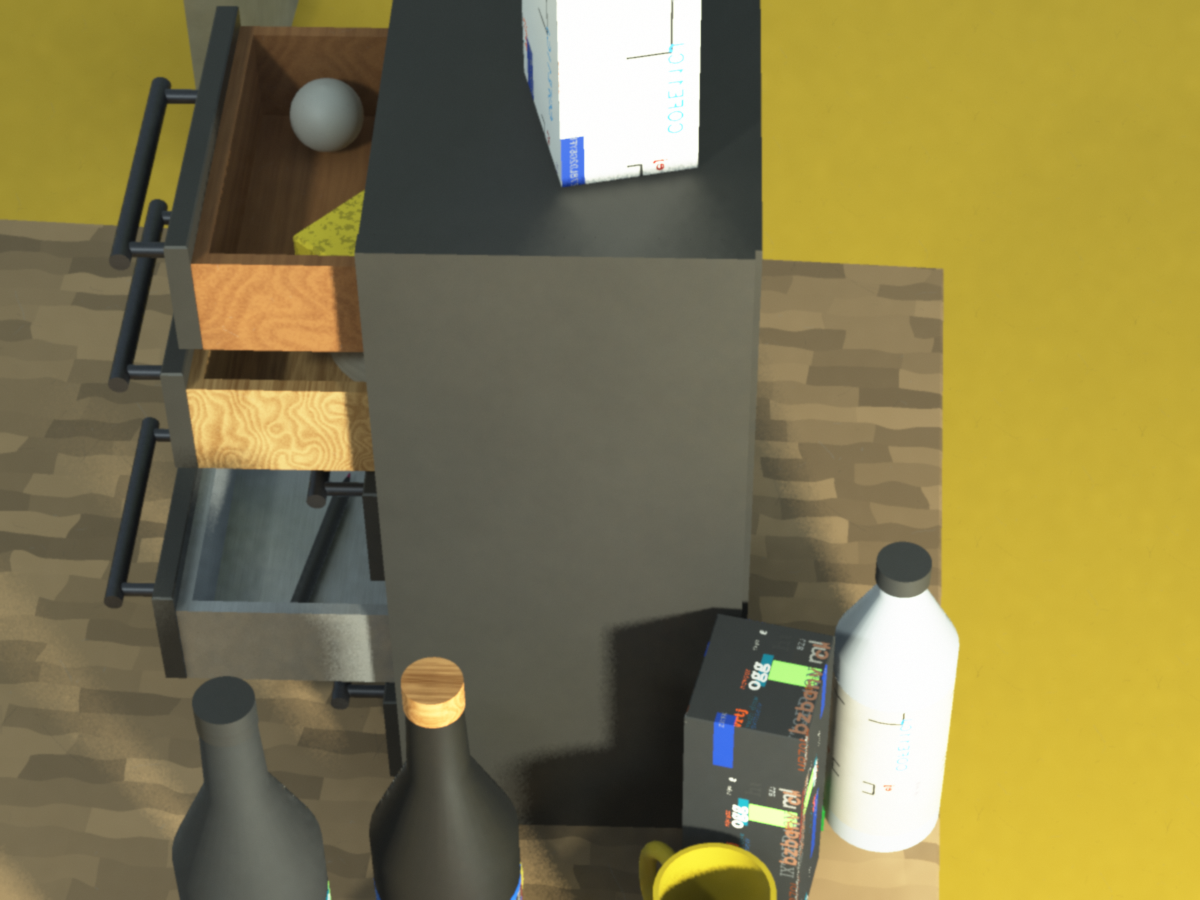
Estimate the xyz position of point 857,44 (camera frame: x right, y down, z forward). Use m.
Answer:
(0.312, -0.492, 3.427)

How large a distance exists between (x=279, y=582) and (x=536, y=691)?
0.606ft

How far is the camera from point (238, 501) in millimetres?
1712

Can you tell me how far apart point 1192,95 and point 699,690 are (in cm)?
205.3

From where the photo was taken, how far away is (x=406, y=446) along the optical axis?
1445 mm

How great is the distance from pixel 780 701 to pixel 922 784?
175mm

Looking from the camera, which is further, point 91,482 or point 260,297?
point 91,482

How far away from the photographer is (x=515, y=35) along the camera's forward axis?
58.07 inches

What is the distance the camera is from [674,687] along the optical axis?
1572 mm

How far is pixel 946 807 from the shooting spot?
102.61 inches

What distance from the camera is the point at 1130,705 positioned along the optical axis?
8.826ft

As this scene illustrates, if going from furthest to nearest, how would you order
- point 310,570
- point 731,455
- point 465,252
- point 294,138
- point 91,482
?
point 91,482, point 310,570, point 294,138, point 731,455, point 465,252

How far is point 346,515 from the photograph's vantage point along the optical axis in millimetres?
1703

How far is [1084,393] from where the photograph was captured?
117.82 inches

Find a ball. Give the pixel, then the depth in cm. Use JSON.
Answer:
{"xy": [326, 115], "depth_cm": 151.1}

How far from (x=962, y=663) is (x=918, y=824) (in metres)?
1.102

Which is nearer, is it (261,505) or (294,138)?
(294,138)

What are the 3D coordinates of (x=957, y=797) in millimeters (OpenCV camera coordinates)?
(331, 322, 2614)
